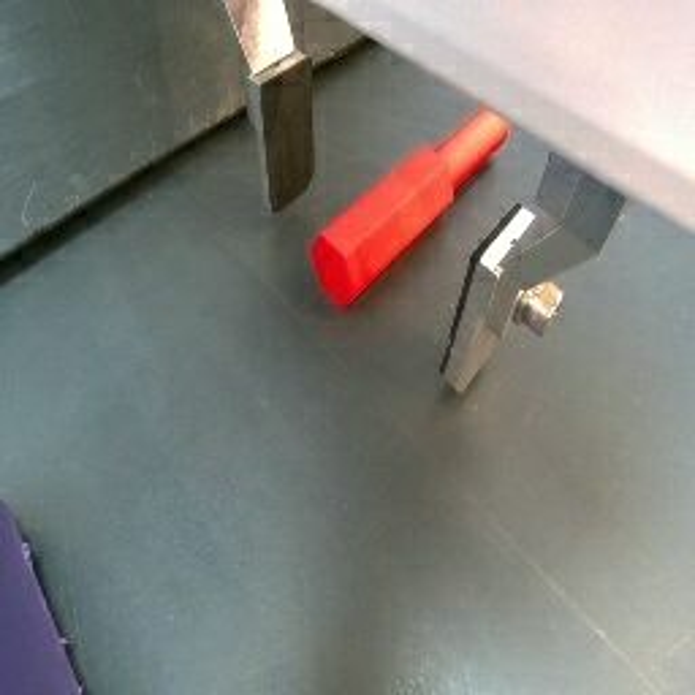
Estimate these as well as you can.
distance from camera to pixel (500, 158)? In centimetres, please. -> 19.2
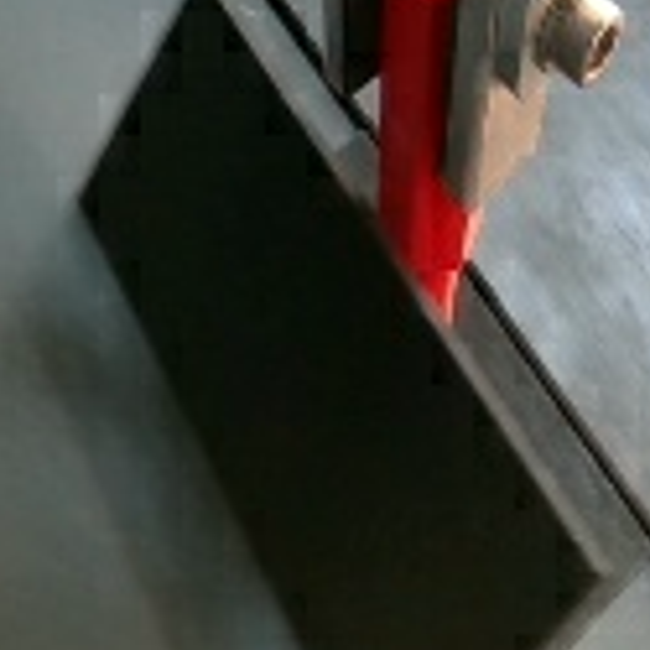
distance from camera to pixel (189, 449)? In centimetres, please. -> 16.0
